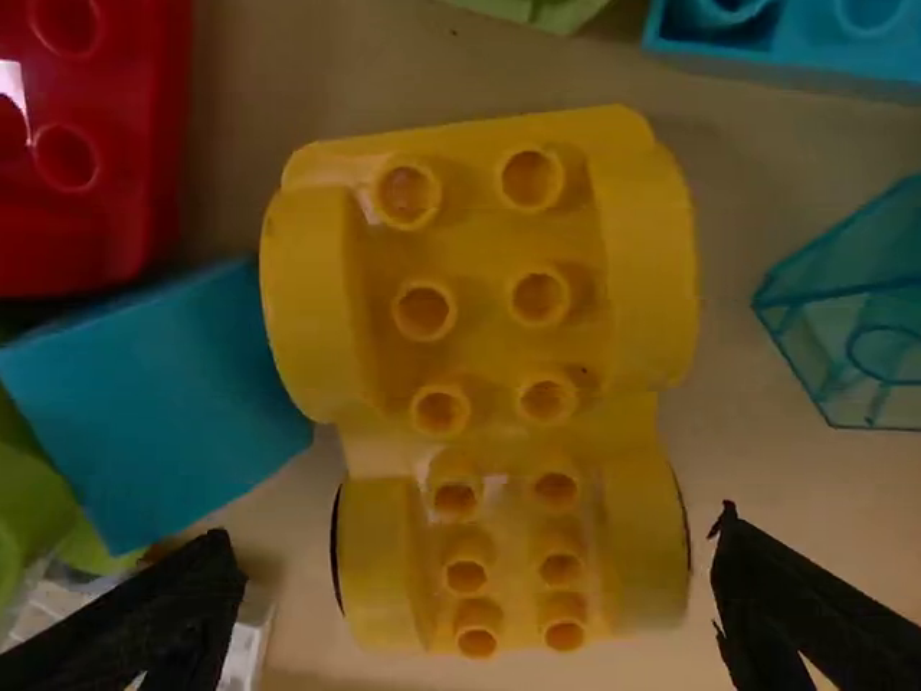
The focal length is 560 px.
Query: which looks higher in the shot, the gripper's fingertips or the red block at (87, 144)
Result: the red block at (87, 144)
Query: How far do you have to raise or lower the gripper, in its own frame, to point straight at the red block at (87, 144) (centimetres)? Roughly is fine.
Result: up by 6
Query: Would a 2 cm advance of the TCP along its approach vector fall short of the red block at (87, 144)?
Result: no
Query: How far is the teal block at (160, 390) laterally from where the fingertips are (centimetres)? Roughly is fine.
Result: left by 5
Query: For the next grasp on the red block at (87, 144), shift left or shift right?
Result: left
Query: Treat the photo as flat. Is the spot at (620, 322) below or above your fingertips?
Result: above
